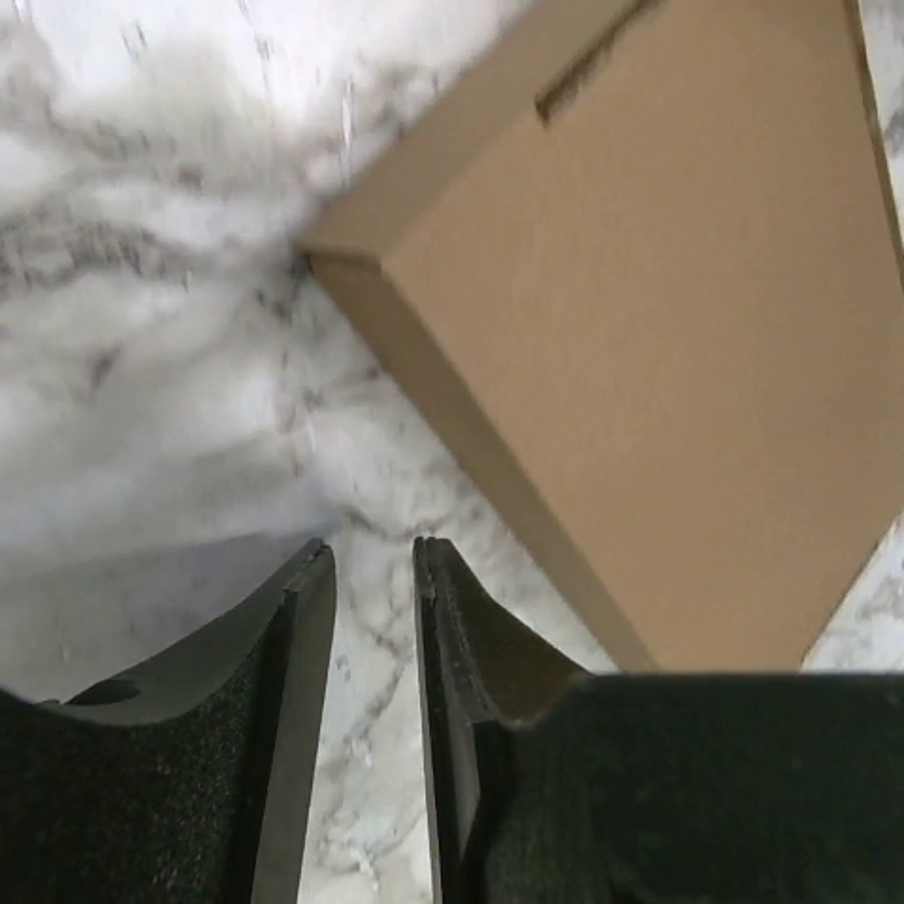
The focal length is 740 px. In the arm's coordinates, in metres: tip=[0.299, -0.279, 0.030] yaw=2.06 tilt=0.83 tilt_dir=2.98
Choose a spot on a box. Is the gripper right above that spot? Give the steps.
Box: pixel (622, 268)
Spot straight below the gripper: (335, 531)
Offset right in the picture: about 0.045 m
Offset up in the picture: about 0.055 m
Picture right, in the arm's axes = (cos(yaw), sin(yaw)) = (cos(2.06), sin(2.06)) = (-0.470, 0.883)
Picture up, in the arm's axes = (-sin(yaw), cos(yaw)) = (-0.883, -0.470)
Move = offset right * picture right + offset up * picture up = 0.045 * (-0.470, 0.883) + 0.055 * (-0.883, -0.470) = (-0.070, 0.014) m
Target = tip + move = (0.299, -0.279) + (-0.070, 0.014) = (0.229, -0.265) m
Length of the move = sqrt((-0.070)^2 + 0.014^2) = 0.071 m
Lined up (within 0.02 m)? 0.071 >= 0.02, so no
